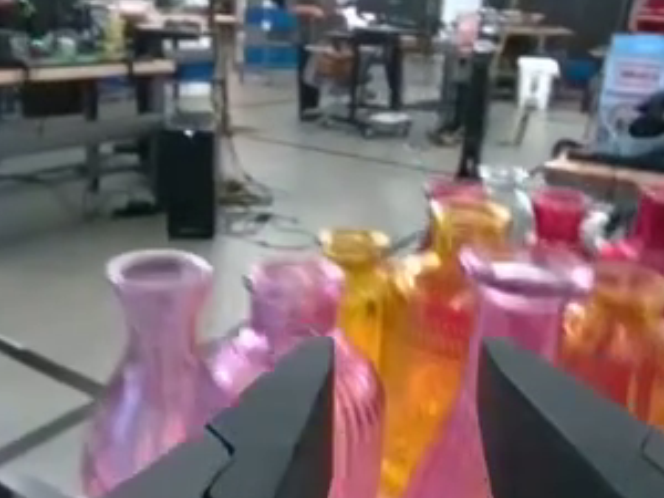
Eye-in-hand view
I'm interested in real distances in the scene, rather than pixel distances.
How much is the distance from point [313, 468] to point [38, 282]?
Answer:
3.35 m.
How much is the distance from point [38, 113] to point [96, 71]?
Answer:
0.40 m.
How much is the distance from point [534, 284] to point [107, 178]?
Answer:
4.42 m.
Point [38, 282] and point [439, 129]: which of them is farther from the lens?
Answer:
Point [439, 129].
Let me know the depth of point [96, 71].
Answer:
3.53 m.
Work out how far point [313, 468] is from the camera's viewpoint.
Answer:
0.08 m.
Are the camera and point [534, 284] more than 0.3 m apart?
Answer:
No.
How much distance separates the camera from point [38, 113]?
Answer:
3.66 m.
